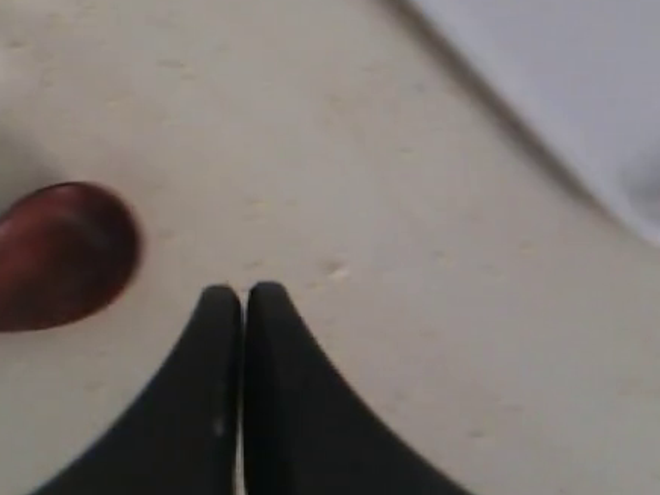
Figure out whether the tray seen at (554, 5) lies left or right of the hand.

Right

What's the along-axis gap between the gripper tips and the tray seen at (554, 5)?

Roughly 19.1 centimeters

